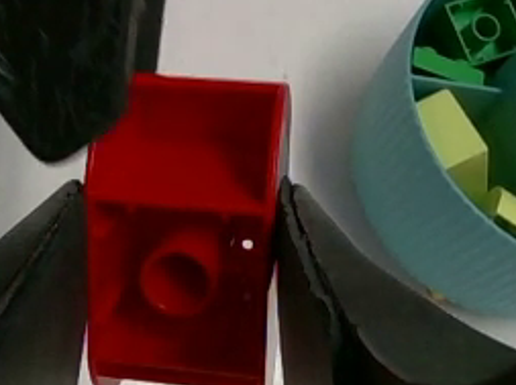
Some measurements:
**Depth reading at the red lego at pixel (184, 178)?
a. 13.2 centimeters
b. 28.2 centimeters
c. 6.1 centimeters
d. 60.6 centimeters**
a. 13.2 centimeters

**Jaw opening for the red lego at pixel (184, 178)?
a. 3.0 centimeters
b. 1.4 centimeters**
a. 3.0 centimeters

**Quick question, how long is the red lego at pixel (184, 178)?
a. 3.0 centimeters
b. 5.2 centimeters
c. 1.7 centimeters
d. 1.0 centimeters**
b. 5.2 centimeters

